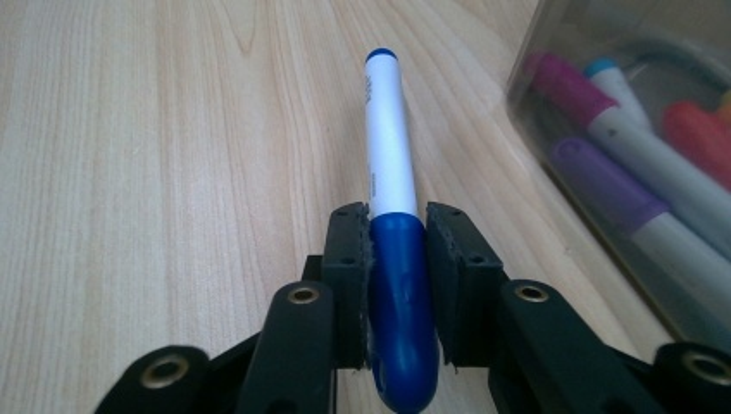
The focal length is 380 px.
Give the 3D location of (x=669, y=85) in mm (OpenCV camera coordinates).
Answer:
(156, -62, 190)

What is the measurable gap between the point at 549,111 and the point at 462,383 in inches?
4.59

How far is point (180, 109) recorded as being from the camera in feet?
0.550

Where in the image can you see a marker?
[388, 156]

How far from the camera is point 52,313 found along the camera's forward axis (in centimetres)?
12.7

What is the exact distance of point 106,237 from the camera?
5.50 inches

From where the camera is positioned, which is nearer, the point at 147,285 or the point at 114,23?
the point at 147,285

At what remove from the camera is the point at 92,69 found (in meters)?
0.175

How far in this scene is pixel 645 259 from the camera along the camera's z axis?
0.132m

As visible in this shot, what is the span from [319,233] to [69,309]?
89mm

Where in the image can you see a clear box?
(604, 130)

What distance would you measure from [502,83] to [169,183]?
6.34 inches

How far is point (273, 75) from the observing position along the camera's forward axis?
180 mm

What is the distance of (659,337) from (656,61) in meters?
0.148

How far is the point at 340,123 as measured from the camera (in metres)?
0.170

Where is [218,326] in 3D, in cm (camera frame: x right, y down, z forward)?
(-5.0, 4.1, 12.8)

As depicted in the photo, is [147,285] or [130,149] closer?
[147,285]

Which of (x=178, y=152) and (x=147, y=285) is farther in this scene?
(x=178, y=152)

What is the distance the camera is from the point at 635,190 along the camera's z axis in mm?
136
